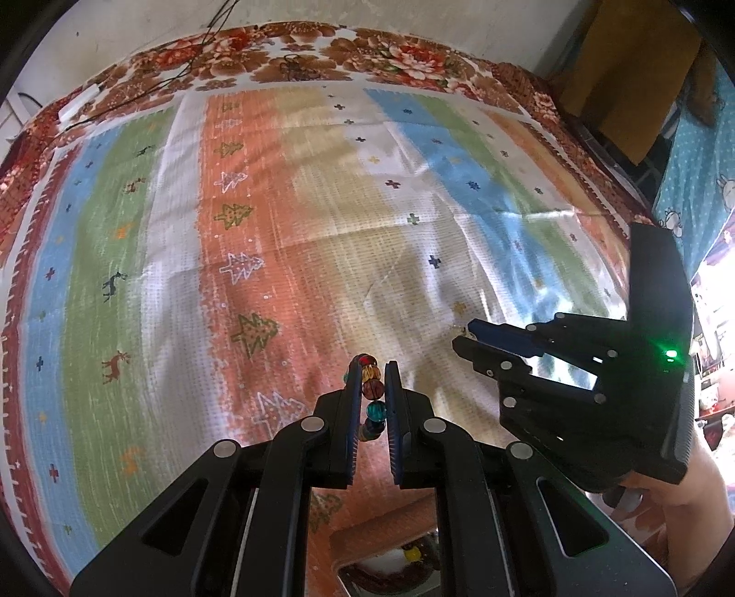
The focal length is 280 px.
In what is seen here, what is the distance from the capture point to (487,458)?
0.218ft

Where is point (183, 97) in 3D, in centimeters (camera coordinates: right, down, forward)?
(-37.2, -40.7, 34.7)

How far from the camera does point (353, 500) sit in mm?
177

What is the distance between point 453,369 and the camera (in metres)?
0.242

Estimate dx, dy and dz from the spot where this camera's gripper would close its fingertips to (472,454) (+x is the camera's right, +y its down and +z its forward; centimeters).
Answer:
(2.6, 0.5, -6.7)

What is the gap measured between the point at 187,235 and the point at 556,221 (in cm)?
55.4

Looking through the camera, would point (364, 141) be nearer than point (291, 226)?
No

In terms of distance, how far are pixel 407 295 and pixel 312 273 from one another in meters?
0.091

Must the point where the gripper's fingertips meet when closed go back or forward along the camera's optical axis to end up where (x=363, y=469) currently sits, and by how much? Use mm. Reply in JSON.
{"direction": "forward", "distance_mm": 57}

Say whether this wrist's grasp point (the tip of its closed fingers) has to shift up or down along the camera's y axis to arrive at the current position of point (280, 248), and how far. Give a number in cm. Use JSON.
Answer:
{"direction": "up", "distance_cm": 8.8}

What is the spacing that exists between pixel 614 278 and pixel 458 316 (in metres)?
0.410

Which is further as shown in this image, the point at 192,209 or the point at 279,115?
the point at 279,115

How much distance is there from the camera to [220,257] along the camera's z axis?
9.45 inches

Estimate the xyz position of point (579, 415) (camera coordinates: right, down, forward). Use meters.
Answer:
(0.099, 0.053, 0.100)

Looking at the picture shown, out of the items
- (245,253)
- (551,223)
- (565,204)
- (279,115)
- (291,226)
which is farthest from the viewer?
(565,204)

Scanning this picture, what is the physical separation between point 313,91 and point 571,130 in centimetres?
92.8

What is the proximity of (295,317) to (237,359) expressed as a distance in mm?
61

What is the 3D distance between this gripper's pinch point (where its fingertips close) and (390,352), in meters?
0.109

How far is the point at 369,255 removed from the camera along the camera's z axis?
0.277 metres

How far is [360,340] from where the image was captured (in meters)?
0.237

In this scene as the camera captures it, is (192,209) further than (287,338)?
Yes

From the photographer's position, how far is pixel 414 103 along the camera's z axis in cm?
48.8

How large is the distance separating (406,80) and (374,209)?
1.759 ft

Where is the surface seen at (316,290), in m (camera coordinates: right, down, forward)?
(-0.050, -0.012, 0.250)

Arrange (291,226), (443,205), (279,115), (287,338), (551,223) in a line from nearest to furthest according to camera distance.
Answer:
(287,338), (291,226), (443,205), (279,115), (551,223)

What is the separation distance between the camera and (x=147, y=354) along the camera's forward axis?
17.9 cm

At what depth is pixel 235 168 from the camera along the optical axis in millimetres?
293
